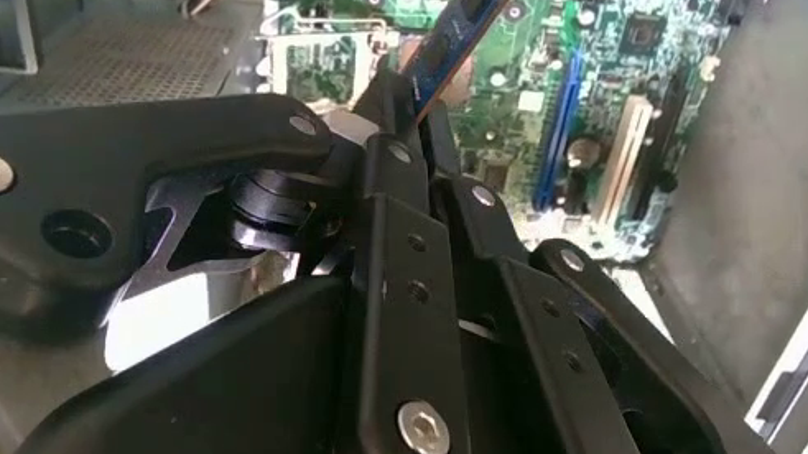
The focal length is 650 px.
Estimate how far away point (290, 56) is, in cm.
35.9
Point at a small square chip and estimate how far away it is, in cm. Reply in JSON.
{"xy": [642, 35], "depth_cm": 35.3}
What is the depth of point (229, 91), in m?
0.275
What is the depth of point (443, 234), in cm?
9.9
